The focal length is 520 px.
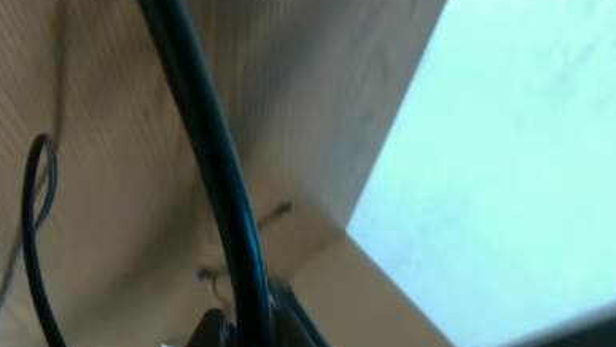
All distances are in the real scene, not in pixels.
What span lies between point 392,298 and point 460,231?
357mm

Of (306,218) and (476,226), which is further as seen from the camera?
(306,218)

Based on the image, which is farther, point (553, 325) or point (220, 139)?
point (553, 325)

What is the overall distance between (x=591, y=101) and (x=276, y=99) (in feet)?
0.99

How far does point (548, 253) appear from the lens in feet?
2.31

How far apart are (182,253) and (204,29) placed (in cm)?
32.8

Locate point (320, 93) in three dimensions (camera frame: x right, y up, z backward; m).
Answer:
(0.011, 0.079, -0.511)

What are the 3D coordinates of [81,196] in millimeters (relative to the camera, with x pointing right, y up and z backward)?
(-160, -17, -350)

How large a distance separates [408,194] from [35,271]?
0.64 metres

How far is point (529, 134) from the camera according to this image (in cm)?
59.9

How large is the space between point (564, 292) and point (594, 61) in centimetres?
36.3

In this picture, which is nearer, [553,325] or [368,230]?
[553,325]

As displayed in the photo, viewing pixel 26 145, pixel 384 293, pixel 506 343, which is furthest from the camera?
pixel 384 293

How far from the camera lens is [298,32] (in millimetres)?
396

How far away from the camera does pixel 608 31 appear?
461 millimetres

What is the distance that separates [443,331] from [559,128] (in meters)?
0.65

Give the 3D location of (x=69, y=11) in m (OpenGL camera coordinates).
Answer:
(-0.112, 0.076, -0.228)

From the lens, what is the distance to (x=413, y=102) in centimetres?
71.4

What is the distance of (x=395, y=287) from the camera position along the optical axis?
1.14m

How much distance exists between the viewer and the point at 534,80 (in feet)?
1.80

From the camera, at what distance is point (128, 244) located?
0.46 m

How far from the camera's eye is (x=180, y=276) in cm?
63.1

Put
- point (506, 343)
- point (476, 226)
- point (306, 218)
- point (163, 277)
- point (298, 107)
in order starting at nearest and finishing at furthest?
1. point (298, 107)
2. point (163, 277)
3. point (476, 226)
4. point (306, 218)
5. point (506, 343)
